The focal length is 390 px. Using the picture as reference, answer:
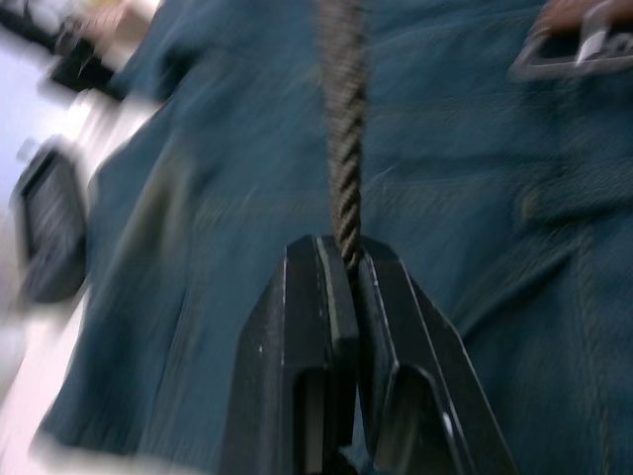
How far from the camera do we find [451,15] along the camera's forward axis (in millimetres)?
172

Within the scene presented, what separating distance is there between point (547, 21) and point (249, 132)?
0.17m

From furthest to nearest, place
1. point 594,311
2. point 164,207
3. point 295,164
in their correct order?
1. point 164,207
2. point 295,164
3. point 594,311

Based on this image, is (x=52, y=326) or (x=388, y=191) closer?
(x=388, y=191)

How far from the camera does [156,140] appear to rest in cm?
34.1

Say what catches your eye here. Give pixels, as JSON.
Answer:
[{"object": "braided belt", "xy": [342, 148]}]

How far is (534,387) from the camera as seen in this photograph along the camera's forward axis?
0.385 feet

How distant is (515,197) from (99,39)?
1.602ft

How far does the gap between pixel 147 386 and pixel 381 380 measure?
241 mm

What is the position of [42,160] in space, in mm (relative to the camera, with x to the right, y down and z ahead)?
(-339, -96, 479)

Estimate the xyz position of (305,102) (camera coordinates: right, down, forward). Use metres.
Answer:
(-0.006, -0.079, 0.226)

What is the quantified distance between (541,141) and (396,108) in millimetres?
66

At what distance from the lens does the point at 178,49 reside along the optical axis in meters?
0.33

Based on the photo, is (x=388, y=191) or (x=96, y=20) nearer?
(x=388, y=191)

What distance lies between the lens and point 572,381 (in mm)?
110

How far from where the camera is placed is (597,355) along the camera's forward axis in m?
0.11

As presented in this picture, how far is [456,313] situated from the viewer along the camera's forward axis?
0.14 m

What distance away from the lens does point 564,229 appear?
0.13 meters
